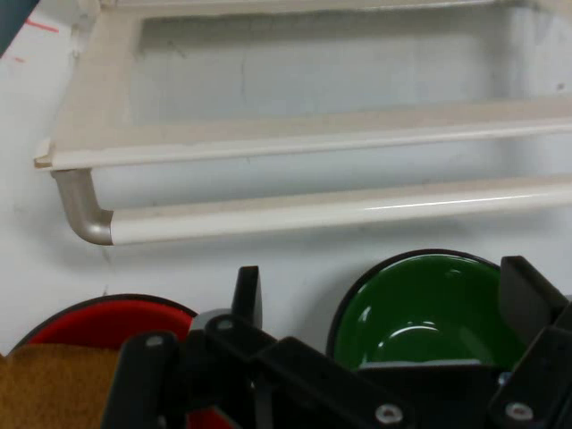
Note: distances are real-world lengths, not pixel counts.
The distance of the spot at column 158, row 116 from the spot at column 453, row 320 is about 30.0 cm.
The distance of the spot at column 385, row 322 from the spot at column 69, row 273 is about 24.1 cm.
The distance of the spot at column 447, row 392 from the spot at column 239, row 124 is about 21.0 cm.
